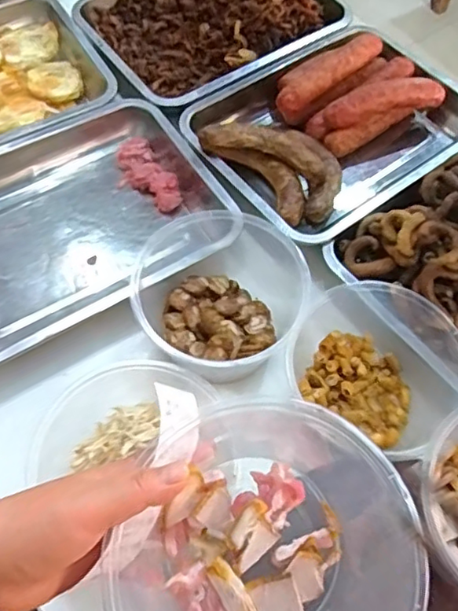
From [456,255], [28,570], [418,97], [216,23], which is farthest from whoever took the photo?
[216,23]

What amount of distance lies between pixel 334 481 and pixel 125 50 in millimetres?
663

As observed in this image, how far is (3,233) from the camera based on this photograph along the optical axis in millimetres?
702

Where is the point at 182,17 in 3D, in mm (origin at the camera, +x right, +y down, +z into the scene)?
(-68, -424, 855)

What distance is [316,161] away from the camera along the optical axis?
0.71 meters

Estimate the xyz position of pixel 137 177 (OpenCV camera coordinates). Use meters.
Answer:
(-0.115, -0.161, 0.733)

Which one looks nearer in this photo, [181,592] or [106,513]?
[106,513]

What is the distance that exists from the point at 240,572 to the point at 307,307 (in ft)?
0.82

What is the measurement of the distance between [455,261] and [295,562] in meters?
0.35

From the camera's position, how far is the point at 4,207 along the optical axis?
71.6 centimetres

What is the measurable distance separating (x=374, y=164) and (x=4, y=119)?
484 millimetres

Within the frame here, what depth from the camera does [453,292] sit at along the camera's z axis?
618 millimetres

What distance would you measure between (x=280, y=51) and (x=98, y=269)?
40.3 centimetres

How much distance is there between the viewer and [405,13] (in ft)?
7.17

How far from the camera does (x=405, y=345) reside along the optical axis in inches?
24.00

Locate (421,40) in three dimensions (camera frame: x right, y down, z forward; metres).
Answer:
(0.735, -1.011, 2.203)

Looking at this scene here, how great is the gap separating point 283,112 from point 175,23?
0.807 ft

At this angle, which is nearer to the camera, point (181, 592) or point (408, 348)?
point (181, 592)

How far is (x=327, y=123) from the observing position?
0.75m

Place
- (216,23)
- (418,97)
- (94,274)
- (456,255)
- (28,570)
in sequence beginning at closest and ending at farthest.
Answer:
1. (28,570)
2. (456,255)
3. (94,274)
4. (418,97)
5. (216,23)

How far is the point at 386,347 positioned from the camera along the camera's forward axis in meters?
0.61

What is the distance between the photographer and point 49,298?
66.2 centimetres

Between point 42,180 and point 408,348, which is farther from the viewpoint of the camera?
point 42,180
